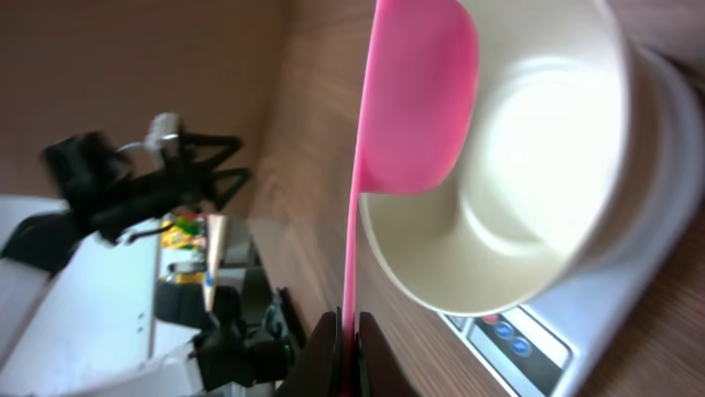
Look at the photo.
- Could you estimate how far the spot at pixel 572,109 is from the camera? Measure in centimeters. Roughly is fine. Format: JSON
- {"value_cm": 19}
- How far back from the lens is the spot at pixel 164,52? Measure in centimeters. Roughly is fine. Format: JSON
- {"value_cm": 80}
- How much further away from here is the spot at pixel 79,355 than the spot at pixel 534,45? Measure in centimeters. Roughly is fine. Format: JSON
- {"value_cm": 242}
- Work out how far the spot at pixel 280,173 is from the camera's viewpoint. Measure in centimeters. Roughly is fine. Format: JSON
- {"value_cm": 79}
